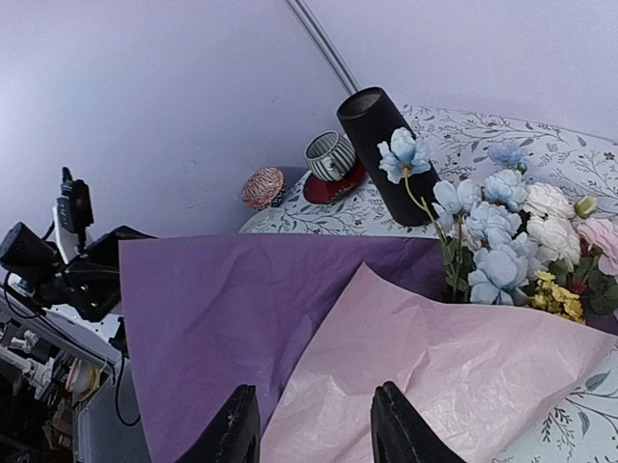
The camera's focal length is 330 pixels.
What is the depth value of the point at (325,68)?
79.4 centimetres

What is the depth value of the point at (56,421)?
196.9 centimetres

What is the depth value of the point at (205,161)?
73.4 centimetres

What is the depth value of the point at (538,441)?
22.5 centimetres

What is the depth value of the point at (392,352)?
25.7 centimetres

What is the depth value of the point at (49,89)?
49.3 centimetres

